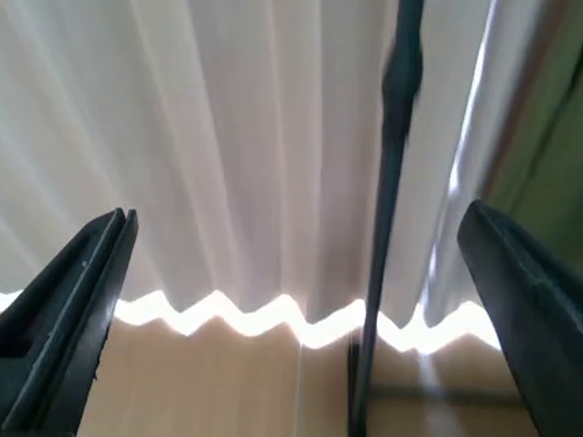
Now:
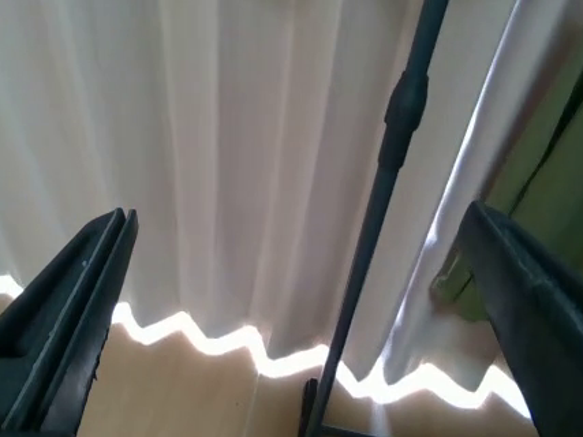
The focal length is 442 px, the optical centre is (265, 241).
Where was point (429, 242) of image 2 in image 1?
[453, 189]
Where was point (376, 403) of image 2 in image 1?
[421, 354]
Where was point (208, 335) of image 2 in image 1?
[244, 309]
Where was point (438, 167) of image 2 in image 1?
[452, 112]
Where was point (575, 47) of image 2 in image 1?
out of view
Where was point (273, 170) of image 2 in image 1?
[277, 143]
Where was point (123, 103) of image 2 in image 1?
[111, 103]
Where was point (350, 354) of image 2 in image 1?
[387, 306]
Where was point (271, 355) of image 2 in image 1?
[309, 319]
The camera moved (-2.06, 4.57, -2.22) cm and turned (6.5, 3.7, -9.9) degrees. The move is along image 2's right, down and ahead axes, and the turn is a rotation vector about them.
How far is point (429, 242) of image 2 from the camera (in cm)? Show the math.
Match in image 1: (453, 189)
Lens distortion: small
Without the rotation = (453, 189) rotated by (-6.5, -3.7, 9.9) degrees = (421, 270)
Disparity in y = 270 - 242 = 28 px
Pixels from centre = 270 - 241 = 29 px
Depth = (focal length * move down - pixels from centre * move ahead) / disparity = (442 * 4.57 - 29 * (-2.22)) / 28 = (2019.94 - (-64.38)) / 28 = 2084.32 / 28 = 74.4 cm
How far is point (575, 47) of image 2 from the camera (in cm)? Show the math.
Match in image 1: out of view, so can't triangulate
Depth ≈ 51.5 cm
